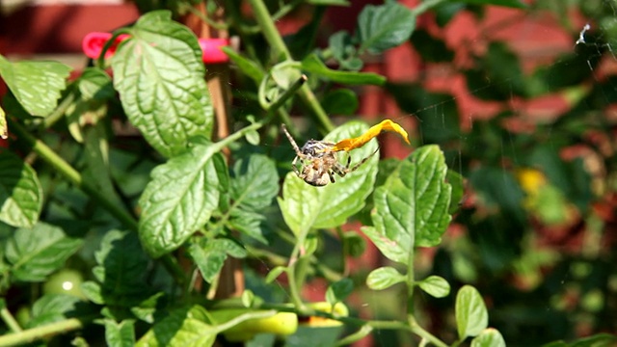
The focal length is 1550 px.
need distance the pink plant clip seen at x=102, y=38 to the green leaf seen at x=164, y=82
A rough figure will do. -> About 0.06 meters apart.
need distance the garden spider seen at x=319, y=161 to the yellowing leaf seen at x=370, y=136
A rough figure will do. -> About 0.04 meters apart.
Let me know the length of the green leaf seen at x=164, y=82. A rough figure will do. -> Looks like 0.05 meters.
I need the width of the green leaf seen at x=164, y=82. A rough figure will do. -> Roughly 0.03 meters.
